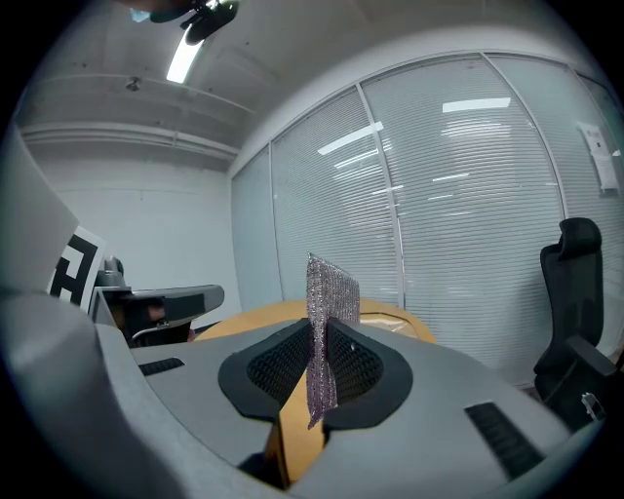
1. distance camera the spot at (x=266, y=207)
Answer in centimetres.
About 146.2 cm.
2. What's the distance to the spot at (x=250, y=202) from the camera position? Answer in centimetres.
Roughly 167.2 cm from the viewpoint.
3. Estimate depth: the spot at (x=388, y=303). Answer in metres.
Approximately 0.829 m.
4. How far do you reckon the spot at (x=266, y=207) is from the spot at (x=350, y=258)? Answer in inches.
40.5 in
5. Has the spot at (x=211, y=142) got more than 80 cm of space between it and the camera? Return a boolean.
true
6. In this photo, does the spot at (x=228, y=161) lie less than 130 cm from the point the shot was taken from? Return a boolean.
false
